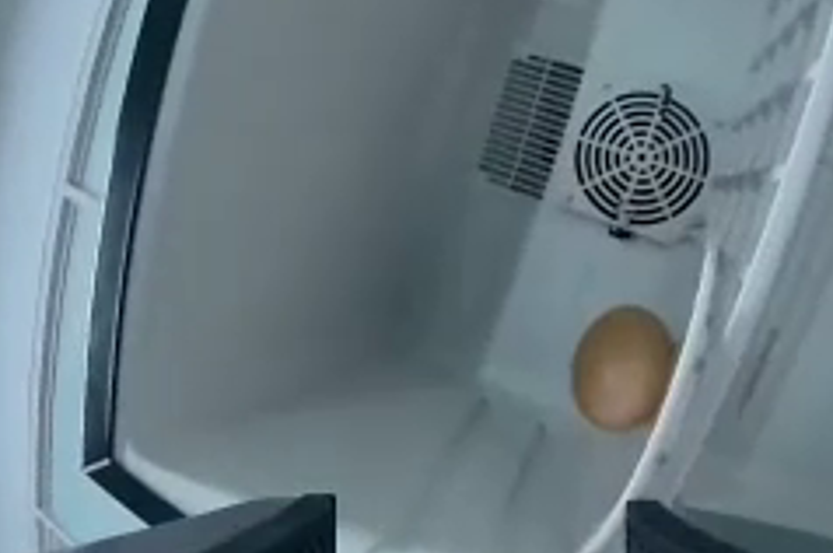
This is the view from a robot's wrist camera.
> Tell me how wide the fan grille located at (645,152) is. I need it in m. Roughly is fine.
Somewhere near 0.08 m.
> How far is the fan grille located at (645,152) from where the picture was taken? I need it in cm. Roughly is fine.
30 cm or so.
